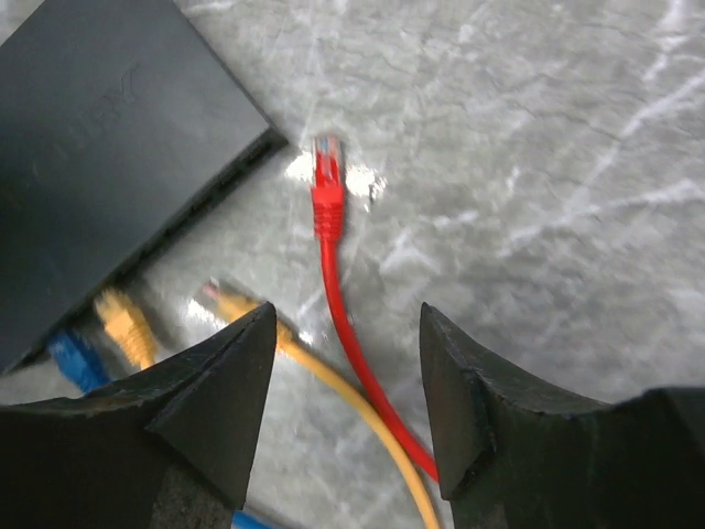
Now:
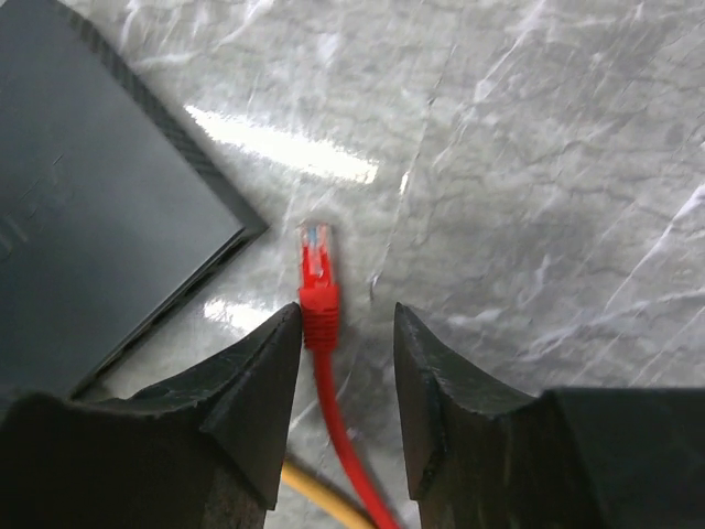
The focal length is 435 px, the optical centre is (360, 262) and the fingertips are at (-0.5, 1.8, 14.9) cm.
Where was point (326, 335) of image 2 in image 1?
[331, 228]
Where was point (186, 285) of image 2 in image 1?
[219, 179]
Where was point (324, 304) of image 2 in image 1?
[332, 200]
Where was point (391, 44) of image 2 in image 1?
out of view
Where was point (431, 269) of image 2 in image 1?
[421, 178]
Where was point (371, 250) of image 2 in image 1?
[372, 161]
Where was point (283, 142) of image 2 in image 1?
[303, 73]
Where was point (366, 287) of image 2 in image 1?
[367, 191]
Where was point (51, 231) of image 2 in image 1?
[114, 130]
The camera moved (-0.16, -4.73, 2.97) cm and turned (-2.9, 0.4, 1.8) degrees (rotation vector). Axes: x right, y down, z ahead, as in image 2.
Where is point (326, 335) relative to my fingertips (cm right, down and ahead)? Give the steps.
Match in image 1: (331, 228)
Lens distortion: small
With the camera's turn undone = (331, 228) rotated by (2.9, -0.4, -1.8) degrees = (326, 207)
Shift in y = 207 − 335 = -128 px
Pixels from centre = 207 − 262 = -55 px
Depth = (focal length × move down − pixels from centre × move ahead) ÷ shift = (435 × (-4.73) − (-55) × 2.97) ÷ (-128) = (-2057.55 − (-163.35)) ÷ (-128) = -1894.2 ÷ (-128) = 14.8 cm
Right of the camera = (x − centre x) × depth ÷ focal length = (326 − 360) × 14.8 ÷ 435 = -1.2 cm
Down from the camera = (y − centre y) × depth ÷ focal length = (335 − 262) × 14.8 ÷ 435 = 2.5 cm
Offset = (right, down, depth) − fingertips = (-1.2, 2.5, 14.8) − (-0.5, 1.8, 14.9) = (-0.7, 0.7, -0.1) cm
If I closed now, would that point be between the fingertips? yes
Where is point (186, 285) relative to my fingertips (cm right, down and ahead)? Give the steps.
Match in image 1: (219, 179)
Lens distortion: small
With the camera's turn undone = (219, 179) rotated by (2.9, -0.4, -1.8) degrees = (211, 160)
Shift in y = 160 − 285 = -125 px
Pixels from centre = 160 − 262 = -102 px
Depth = (focal length × move down − pixels from centre × move ahead) ÷ shift = (435 × (-4.73) − (-102) × 2.97) ÷ (-125) = (-2057.55 − (-302.94)) ÷ (-125) = -1754.61 ÷ (-125) = 14.0 cm
Right of the camera = (x − centre x) × depth ÷ focal length = (186 − 360) × 14.0 ÷ 435 = -5.6 cm
Down from the camera = (y − centre y) × depth ÷ focal length = (285 − 262) × 14.0 ÷ 435 = 0.7 cm
Offset = (right, down, depth) − fingertips = (-5.6, 0.7, 14.0) − (-0.5, 1.8, 14.9) = (-5.1, -1.1, -0.9) cm
If I closed now, would that point be between the fingertips? no
